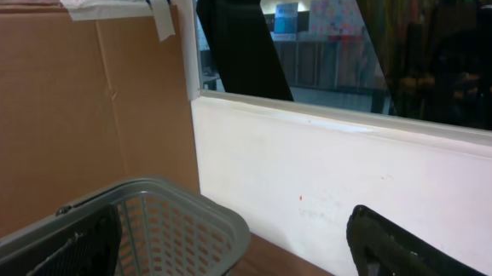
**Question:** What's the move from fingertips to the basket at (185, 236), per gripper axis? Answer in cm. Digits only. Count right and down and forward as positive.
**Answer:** (-8.4, 32.6, 28.2)

